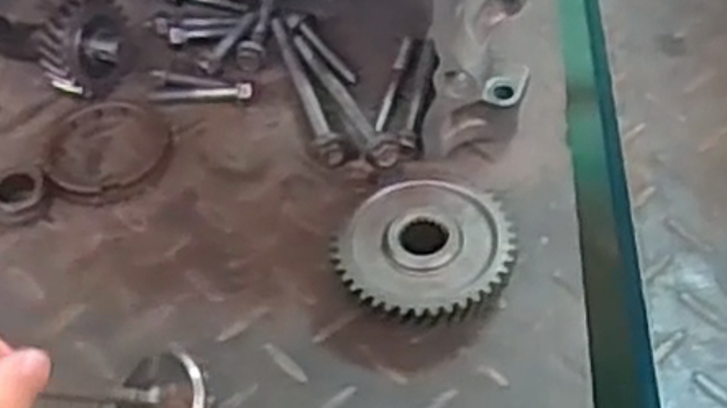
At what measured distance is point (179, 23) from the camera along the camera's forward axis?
571 mm

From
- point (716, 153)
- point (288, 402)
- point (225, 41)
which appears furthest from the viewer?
point (225, 41)

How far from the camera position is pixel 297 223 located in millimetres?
490

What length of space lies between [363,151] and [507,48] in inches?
4.41

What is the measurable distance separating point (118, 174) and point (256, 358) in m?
0.13

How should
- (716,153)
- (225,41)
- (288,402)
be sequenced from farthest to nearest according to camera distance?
(225,41) → (716,153) → (288,402)

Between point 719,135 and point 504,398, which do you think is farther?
point 719,135

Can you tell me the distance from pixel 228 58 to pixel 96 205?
10.3 centimetres

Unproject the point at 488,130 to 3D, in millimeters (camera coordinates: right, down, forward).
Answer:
(57, -34, 507)

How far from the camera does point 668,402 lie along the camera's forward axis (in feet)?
1.37

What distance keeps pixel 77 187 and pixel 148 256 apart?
5.7 centimetres

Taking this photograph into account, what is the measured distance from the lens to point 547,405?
42.7cm

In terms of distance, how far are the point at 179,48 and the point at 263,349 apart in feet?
0.61

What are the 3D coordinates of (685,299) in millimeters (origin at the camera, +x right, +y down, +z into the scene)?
(132, 39, 452)

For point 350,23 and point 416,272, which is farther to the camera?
point 350,23

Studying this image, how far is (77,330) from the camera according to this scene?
0.46 m

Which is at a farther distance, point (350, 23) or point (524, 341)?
point (350, 23)

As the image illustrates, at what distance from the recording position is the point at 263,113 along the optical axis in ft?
1.75

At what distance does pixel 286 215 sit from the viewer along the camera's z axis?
1.621 feet

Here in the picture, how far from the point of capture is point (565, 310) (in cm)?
45.3

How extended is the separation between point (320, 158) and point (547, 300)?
12.6 cm

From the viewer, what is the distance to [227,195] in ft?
1.66

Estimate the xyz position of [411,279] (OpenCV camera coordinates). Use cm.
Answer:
(1.9, 3.0, 43.8)
